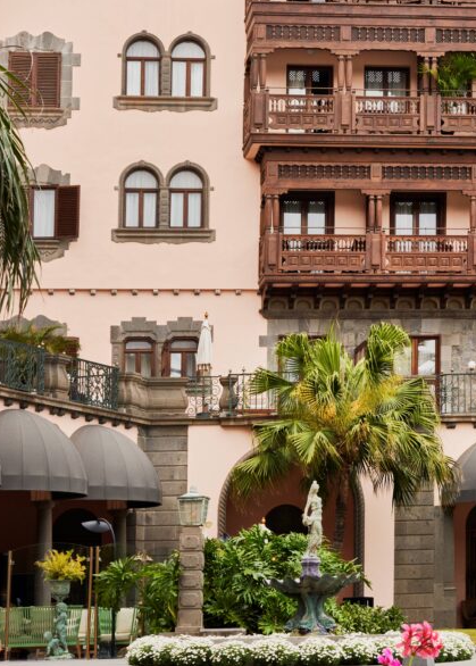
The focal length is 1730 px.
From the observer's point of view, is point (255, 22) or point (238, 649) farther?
point (255, 22)

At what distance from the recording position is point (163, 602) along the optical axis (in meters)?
30.3

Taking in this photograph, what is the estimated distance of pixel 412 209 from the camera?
4171 cm

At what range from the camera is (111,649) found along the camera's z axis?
2910cm

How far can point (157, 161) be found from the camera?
41.5 metres

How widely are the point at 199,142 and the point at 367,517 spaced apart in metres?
10.5

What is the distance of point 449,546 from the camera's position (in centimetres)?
3695

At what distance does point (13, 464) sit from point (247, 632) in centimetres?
497

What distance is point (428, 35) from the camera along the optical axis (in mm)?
40992

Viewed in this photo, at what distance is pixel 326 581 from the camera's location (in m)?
28.0

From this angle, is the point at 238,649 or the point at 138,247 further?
the point at 138,247

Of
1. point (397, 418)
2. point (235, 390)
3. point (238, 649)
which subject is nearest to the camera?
point (238, 649)

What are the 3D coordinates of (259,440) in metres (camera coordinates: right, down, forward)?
(0.41, 2.03, 32.76)

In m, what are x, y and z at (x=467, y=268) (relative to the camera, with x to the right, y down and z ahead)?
(5.33, -1.49, 40.25)

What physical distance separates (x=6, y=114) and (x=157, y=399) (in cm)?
2496

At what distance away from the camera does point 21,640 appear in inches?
1084

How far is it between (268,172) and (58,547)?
10.1 m

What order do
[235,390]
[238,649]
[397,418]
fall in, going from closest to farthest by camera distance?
1. [238,649]
2. [397,418]
3. [235,390]

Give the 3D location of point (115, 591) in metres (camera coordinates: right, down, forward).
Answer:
(-2.21, 4.66, 31.33)

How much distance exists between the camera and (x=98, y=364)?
113ft

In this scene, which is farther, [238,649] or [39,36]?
[39,36]

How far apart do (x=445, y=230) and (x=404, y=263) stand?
183 centimetres

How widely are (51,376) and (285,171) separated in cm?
973
